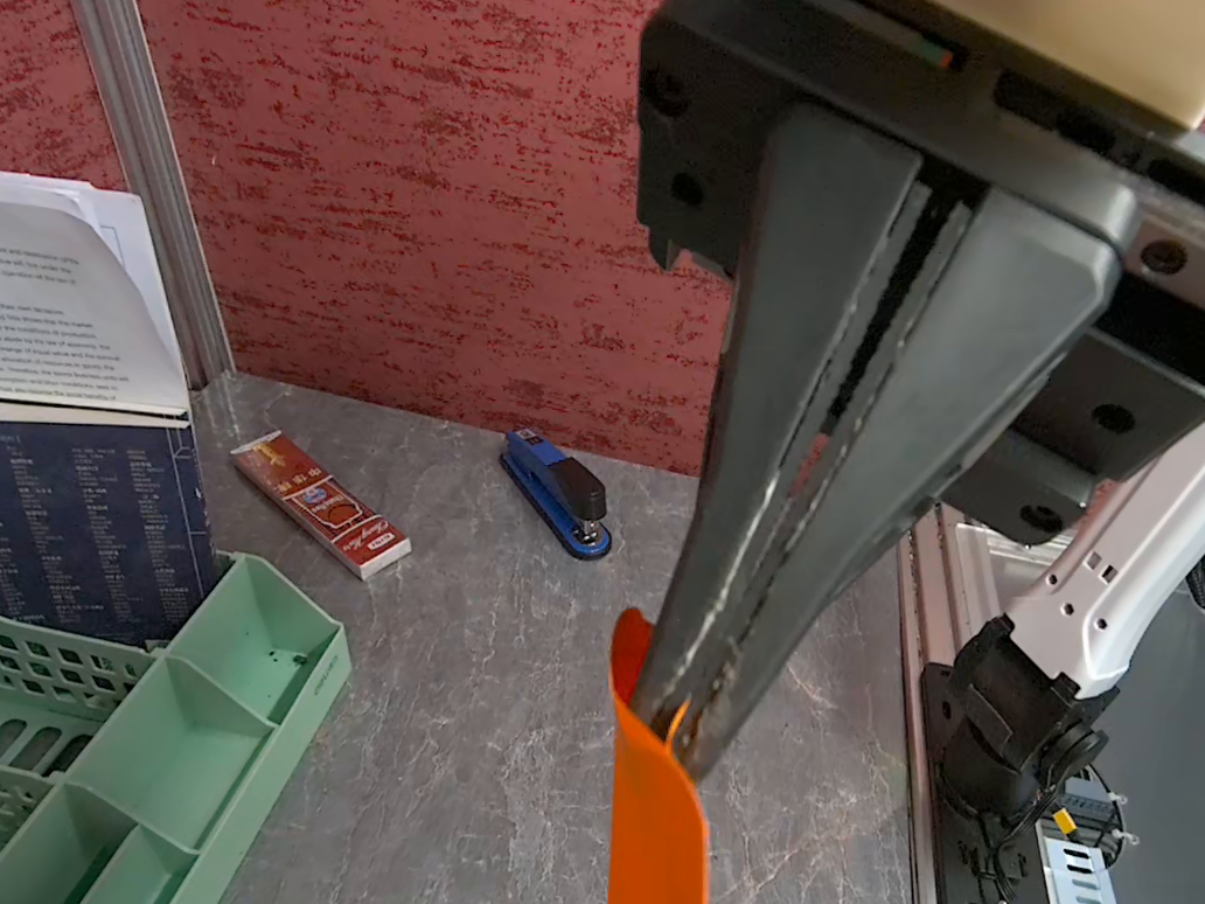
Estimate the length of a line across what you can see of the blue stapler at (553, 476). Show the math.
Physical span ≈ 14.5 cm
Edges: (518, 430), (609, 550)
Span in pixels = √((609 - 518)² + (550 - 430)²) = 151 px
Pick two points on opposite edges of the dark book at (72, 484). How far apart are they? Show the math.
Physical span ≈ 14.5 cm
Edges: (64, 629), (77, 404)
Span in pixels = √((77 - 64)² + (629 - 404)²) = 225 px
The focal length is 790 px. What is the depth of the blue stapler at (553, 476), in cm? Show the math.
Distance from the camera = focal length · physical span / span in pixels = 790 · 14.5 / 151 = 75.9 cm
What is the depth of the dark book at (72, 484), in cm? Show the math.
Distance from the camera = focal length · physical span / span in pixels = 790 · 14.5 / 225 = 50.9 cm
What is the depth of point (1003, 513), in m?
0.154
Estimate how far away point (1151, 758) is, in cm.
61.7
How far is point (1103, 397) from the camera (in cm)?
13.0
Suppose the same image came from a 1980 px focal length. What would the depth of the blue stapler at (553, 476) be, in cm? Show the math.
Distance from the camera = focal length · physical span / span in pixels = 1980 · 14.5 / 151 = 190.1 cm
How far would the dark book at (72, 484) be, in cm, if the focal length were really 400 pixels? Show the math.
Distance from the camera = focal length · physical span / span in pixels = 400 · 14.5 / 225 = 25.8 cm
